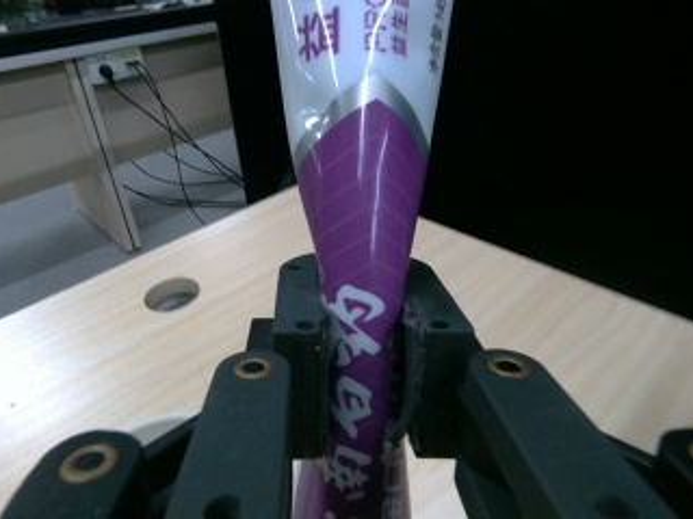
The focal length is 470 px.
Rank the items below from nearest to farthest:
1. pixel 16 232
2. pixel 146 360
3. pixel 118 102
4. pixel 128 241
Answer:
1. pixel 146 360
2. pixel 118 102
3. pixel 128 241
4. pixel 16 232

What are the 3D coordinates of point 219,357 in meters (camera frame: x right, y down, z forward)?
(-0.094, 0.073, 0.342)

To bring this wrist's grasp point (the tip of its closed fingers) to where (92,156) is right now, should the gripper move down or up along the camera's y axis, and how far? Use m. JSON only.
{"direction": "up", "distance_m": 0.340}

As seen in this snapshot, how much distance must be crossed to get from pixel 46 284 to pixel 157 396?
1.62 metres

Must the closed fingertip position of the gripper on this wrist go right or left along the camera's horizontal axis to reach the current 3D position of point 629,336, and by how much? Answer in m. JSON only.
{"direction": "right", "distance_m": 0.203}

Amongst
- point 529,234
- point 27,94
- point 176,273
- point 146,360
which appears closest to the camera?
point 146,360

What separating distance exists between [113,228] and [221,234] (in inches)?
57.88

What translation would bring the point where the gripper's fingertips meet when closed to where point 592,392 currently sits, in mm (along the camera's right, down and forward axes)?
(156, 80, 201)

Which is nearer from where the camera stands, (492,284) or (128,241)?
(492,284)

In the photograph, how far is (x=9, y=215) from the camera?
2.06 metres

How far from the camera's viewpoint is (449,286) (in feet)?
1.32

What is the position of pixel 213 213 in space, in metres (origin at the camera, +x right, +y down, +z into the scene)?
(-0.545, -0.190, 1.880)

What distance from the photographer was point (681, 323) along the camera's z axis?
365 mm

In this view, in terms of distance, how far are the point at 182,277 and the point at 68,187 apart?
1.95m

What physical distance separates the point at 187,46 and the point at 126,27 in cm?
55.2

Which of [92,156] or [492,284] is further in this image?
[92,156]

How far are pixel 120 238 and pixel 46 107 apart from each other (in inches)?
22.97

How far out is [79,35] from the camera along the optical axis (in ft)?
3.06

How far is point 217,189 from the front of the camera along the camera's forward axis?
199.7 centimetres

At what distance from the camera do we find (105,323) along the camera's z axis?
0.38 meters

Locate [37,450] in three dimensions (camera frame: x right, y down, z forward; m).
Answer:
(-0.192, 0.119, 0.276)

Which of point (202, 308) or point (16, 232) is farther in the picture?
point (16, 232)

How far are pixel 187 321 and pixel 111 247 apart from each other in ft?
5.42

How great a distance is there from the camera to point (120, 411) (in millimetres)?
301

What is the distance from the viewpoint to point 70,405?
30.5cm

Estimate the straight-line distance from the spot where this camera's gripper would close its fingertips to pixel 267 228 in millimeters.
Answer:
404

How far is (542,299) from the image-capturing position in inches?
15.30
